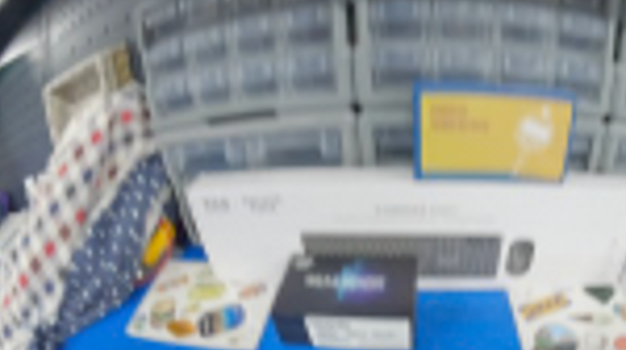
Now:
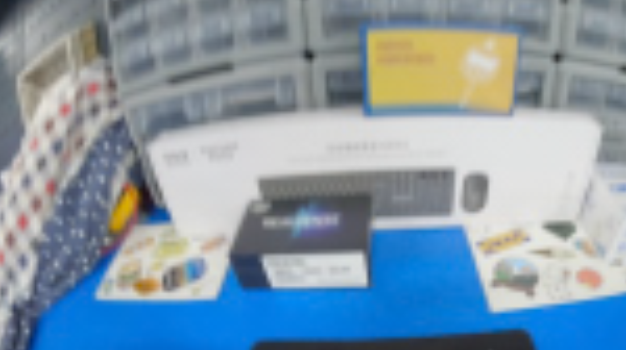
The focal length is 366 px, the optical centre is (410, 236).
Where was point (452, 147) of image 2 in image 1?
[501, 215]
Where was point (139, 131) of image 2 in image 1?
[176, 169]
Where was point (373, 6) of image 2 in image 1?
[424, 61]
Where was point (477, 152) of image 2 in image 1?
[526, 219]
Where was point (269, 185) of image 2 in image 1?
[312, 240]
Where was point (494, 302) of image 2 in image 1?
out of view
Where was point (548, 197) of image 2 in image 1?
[591, 263]
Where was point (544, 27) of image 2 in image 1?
[596, 88]
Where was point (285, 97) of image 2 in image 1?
[331, 150]
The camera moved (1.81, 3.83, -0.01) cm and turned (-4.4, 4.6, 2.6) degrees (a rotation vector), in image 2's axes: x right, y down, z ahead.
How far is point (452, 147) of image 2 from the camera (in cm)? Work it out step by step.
Match in image 1: (501, 215)
Lens distortion: small
With the camera's turn undone = (501, 215) rotated by (4.4, -4.6, -2.6) degrees = (469, 184)
Parallax in y = 184 − 147 = 37 px
Pixels from centre = 184 − 236 = -52 px
Depth = (focal length × move down − pixels from centre × move ahead) / parallax = (366 × 3.83 − (-52) × (-0.01)) / 37 = (1401.78 − 0.52) / 37 = 1401.26 / 37 = 37.9 cm
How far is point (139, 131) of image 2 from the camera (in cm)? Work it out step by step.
Match in image 1: (176, 169)
Lens distortion: too large to triangulate
Depth ≈ 39.1 cm
